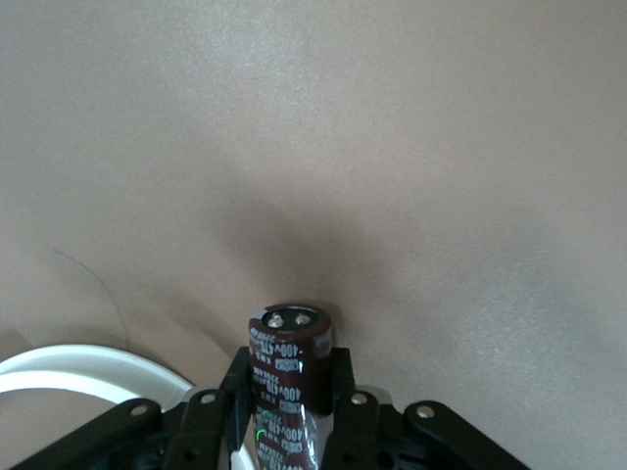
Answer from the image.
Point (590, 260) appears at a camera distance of 15.2cm.
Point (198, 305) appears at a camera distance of 16.7cm.
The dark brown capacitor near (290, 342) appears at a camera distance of 12.2cm.
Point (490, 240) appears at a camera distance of 15.3cm.
